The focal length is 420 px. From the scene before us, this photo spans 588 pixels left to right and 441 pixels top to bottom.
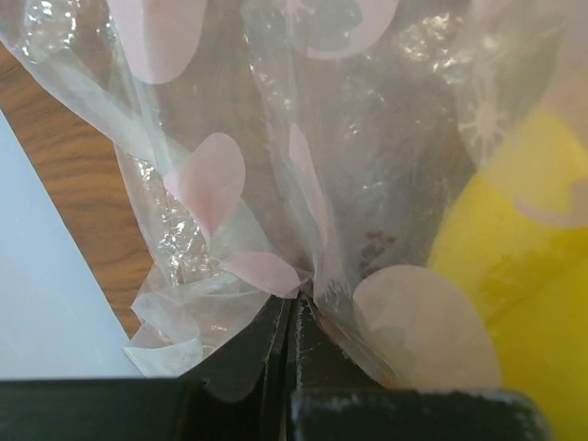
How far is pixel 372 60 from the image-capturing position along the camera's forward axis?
0.11 m

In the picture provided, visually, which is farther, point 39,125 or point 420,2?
point 39,125

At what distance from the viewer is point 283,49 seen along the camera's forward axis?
11.9cm

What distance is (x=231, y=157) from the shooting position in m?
0.14

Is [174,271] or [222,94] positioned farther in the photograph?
[174,271]

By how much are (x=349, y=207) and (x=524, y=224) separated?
4.9cm

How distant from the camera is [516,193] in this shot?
90mm

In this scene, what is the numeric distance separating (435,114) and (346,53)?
29 millimetres

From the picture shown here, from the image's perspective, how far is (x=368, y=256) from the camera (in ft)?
0.40

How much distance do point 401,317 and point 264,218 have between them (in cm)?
5.4

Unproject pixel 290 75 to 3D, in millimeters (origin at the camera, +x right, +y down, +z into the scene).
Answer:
(-1, -42, 121)

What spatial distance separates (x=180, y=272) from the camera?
161 millimetres

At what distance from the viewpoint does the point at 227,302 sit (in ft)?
0.49

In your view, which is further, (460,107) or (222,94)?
(222,94)

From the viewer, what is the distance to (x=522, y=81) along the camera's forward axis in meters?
0.09

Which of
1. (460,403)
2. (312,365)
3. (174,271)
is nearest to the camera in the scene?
(460,403)

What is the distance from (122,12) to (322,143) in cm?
7.0

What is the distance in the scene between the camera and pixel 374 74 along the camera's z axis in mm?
112

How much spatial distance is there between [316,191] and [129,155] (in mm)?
75

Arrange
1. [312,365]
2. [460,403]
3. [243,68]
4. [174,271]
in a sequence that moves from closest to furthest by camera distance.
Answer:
[460,403]
[312,365]
[243,68]
[174,271]

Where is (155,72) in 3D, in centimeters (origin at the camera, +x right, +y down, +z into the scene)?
(-4.2, -4.5, 12.9)

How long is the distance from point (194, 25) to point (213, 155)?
0.04 m

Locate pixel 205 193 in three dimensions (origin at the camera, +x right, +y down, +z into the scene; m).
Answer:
(-0.029, -0.009, 0.139)
